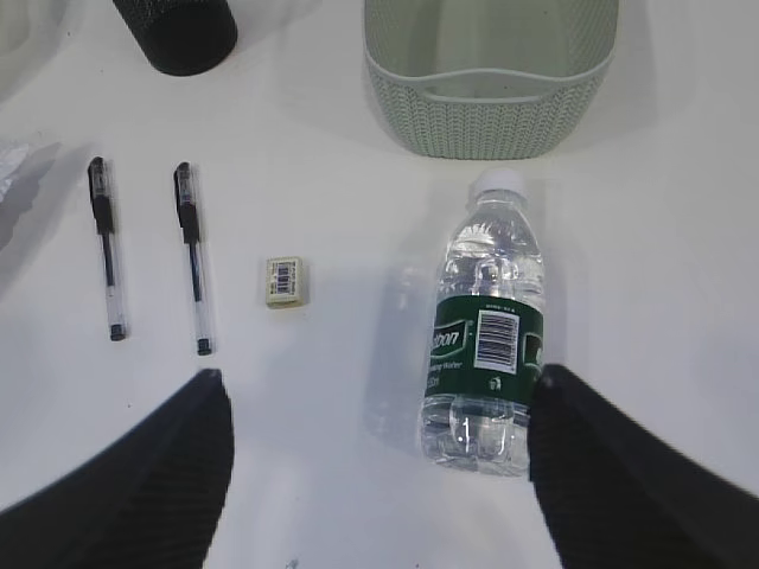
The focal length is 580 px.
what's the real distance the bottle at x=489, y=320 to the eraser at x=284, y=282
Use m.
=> 0.140 meters
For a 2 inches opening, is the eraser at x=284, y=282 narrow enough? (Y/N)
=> Y
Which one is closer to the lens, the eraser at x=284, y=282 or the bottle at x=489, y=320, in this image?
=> The bottle
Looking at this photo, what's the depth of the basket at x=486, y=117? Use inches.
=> 14.0 inches
